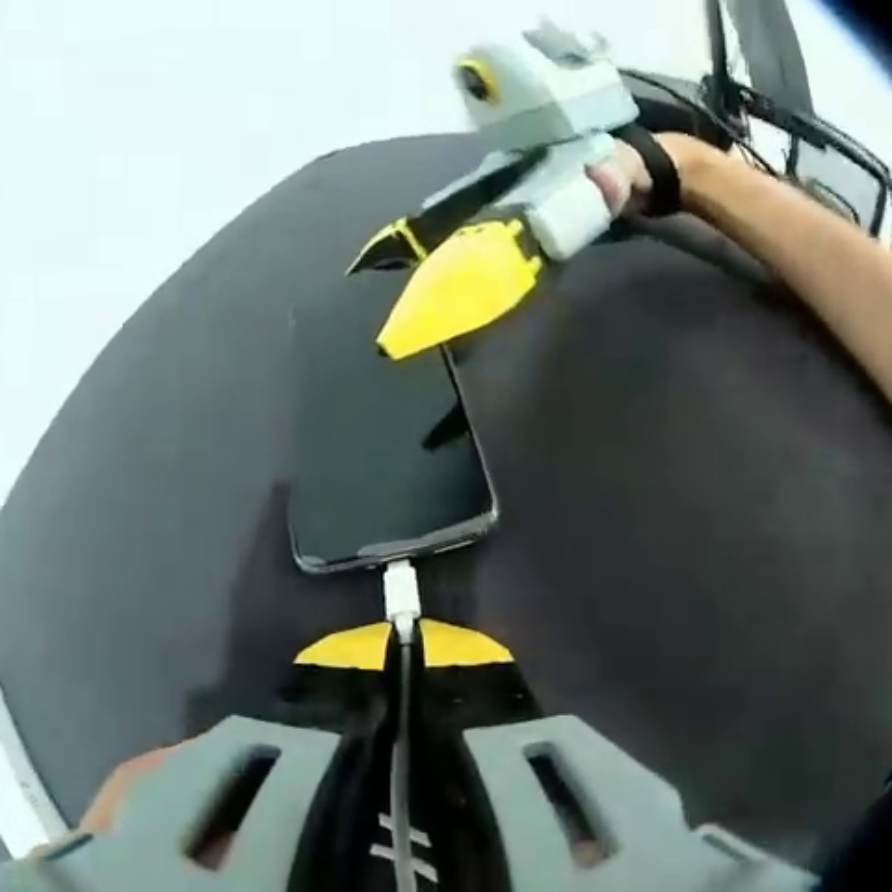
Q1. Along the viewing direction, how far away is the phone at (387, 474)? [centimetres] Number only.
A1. 14.1

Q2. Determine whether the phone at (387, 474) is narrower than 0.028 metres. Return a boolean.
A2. False

